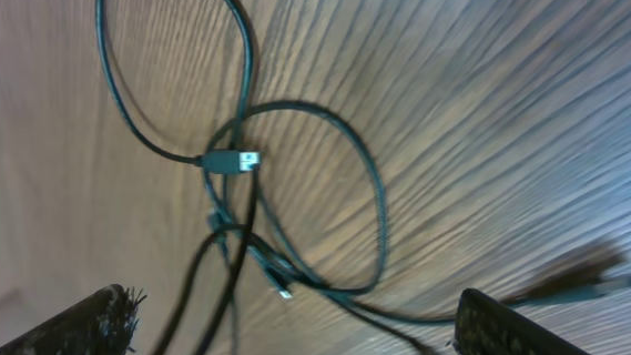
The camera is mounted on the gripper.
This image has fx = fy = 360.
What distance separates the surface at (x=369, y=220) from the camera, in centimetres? ~22.6 centimetres.
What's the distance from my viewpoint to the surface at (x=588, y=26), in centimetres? ~13.8 centimetres.
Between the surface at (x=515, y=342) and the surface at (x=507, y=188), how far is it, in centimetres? ~12.4 centimetres.
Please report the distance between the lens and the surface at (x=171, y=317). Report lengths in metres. ~0.427 metres.
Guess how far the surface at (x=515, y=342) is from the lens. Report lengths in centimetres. ~7.2 centimetres.
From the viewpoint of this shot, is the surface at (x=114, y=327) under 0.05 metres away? No.
